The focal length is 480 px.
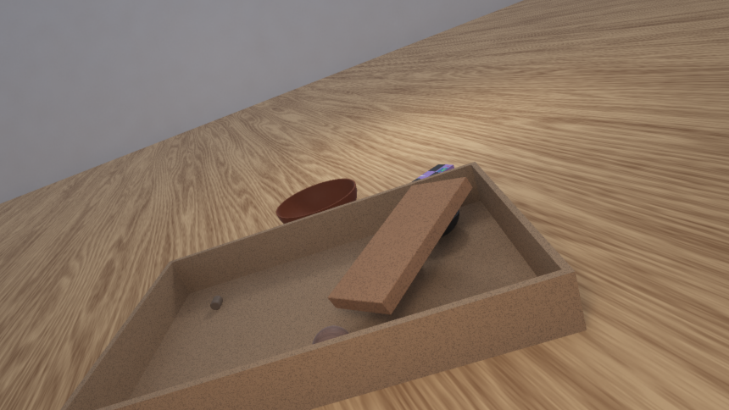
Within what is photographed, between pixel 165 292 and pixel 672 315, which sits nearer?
pixel 672 315

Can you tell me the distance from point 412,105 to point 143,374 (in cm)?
140.0

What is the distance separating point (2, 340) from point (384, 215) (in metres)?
0.880

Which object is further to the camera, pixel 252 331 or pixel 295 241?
pixel 295 241

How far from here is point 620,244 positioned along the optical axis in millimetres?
621

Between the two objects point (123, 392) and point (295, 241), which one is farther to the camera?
point (295, 241)

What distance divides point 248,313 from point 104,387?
22.3cm

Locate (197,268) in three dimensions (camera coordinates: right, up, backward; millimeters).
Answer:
(-316, -120, -898)

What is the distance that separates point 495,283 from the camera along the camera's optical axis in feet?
2.057

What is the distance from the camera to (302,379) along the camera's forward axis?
1.693 feet

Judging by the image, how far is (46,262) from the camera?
1.508 meters

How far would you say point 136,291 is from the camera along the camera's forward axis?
102.5cm

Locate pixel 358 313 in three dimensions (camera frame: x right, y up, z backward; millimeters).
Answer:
(-9, -152, -669)

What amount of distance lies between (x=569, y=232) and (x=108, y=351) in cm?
66.7

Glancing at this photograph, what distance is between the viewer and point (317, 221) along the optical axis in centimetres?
87.2

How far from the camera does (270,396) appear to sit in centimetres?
52.3

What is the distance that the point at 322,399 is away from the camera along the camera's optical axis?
527mm
